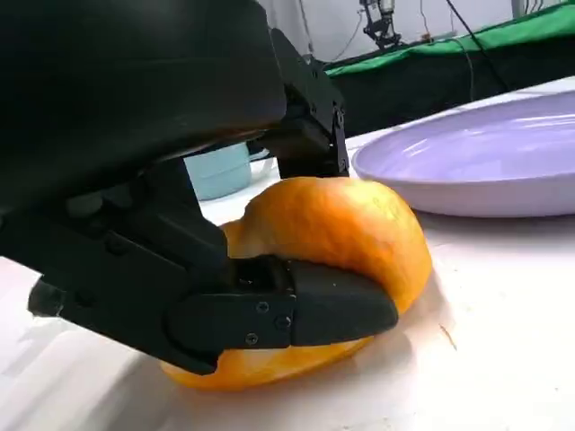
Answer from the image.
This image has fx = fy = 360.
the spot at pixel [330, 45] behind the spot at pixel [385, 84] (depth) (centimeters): 83.8
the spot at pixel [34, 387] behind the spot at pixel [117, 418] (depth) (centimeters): 3.1
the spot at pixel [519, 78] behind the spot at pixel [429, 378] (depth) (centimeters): 75.0
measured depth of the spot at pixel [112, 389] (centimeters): 14.4
